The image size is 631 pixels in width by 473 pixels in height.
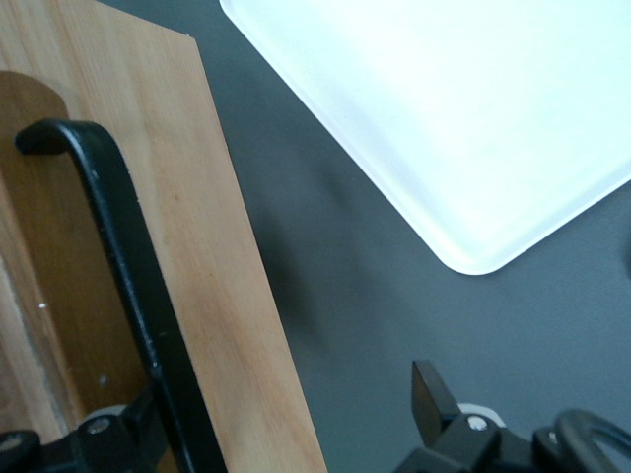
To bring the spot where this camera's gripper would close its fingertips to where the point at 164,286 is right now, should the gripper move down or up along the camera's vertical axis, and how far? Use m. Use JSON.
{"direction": "up", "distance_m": 0.038}

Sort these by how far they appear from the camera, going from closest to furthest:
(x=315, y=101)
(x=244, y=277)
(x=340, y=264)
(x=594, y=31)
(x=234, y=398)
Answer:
(x=234, y=398) < (x=244, y=277) < (x=594, y=31) < (x=315, y=101) < (x=340, y=264)

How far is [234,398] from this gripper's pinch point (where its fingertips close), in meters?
0.040

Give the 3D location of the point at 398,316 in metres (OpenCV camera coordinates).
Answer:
(0.077, 0.079, 0.374)

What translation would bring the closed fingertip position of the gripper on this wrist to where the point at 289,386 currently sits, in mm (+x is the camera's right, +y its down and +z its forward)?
(-7, 30, 54)

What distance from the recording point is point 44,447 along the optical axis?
9.9 centimetres

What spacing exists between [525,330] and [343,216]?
0.191 meters

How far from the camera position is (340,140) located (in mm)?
352

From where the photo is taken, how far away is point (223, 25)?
389mm

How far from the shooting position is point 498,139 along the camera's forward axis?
0.300m

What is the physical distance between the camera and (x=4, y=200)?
11.9 cm

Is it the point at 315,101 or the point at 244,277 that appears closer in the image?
the point at 244,277

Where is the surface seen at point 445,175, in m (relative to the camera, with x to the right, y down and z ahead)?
(0.106, -0.052, 0.324)

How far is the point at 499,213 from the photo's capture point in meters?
0.311

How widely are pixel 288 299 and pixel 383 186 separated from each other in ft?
0.560

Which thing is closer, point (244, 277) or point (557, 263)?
point (244, 277)

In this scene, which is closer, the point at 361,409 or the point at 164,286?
the point at 164,286

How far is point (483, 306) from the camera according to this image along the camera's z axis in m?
0.335

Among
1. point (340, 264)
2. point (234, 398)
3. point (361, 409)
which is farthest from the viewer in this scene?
point (361, 409)

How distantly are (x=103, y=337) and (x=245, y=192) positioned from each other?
11.88 inches

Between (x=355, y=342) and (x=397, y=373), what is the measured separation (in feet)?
0.174

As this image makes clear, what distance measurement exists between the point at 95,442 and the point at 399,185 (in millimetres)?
297

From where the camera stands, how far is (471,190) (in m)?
0.317

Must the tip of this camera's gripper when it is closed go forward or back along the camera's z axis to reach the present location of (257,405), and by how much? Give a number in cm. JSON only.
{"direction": "forward", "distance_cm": 2.9}

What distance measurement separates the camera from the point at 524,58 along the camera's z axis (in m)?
0.282

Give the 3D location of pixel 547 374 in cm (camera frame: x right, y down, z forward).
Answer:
(19.6, 11.9, 32.4)

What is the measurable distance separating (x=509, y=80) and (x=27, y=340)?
32.9 cm
